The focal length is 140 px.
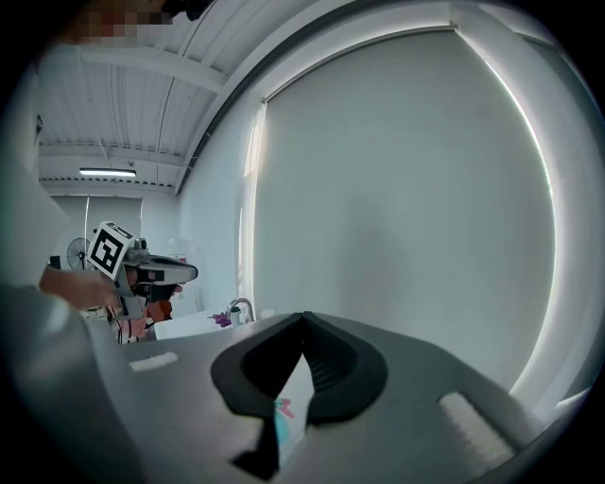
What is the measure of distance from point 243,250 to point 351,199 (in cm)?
73.5

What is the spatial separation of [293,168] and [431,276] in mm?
841

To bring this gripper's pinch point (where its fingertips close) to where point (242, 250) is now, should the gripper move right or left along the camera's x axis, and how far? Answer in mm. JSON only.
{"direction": "left", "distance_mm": 399}

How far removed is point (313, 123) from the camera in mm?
696

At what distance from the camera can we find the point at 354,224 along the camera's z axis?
58.0 centimetres

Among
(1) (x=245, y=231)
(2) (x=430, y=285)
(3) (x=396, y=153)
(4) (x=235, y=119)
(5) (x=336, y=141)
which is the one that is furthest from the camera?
(4) (x=235, y=119)

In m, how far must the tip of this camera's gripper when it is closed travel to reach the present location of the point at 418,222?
0.547

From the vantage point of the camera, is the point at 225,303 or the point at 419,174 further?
the point at 225,303

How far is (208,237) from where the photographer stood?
1279 millimetres

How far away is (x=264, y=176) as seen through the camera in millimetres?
942

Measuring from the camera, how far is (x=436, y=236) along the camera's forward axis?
396 mm

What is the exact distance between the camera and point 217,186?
46.07 inches

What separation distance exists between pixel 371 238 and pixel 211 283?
1448 millimetres

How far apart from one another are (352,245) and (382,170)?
33.5 cm

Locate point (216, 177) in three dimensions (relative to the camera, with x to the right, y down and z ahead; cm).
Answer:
(-84.2, -62.1, 120.8)

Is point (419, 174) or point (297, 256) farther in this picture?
point (297, 256)

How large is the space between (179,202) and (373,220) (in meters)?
5.193

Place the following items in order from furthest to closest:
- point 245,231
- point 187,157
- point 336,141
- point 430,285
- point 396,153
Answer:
point 187,157 → point 245,231 → point 336,141 → point 396,153 → point 430,285

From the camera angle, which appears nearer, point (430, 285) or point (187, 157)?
point (430, 285)

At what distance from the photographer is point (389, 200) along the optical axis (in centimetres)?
49.3

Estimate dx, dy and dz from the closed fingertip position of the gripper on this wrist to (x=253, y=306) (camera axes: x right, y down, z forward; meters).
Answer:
(-0.342, 0.414, 0.824)

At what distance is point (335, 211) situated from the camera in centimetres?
63.1

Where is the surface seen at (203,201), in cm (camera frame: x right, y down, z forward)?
(-117.8, -46.2, 146.6)

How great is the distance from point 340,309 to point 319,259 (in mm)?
256

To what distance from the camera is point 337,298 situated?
2.029 feet

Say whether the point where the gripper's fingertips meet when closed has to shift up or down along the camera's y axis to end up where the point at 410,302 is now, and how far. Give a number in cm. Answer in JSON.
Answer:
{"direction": "down", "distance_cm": 17.8}

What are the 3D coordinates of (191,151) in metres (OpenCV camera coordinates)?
(-1.848, -1.476, 1.780)
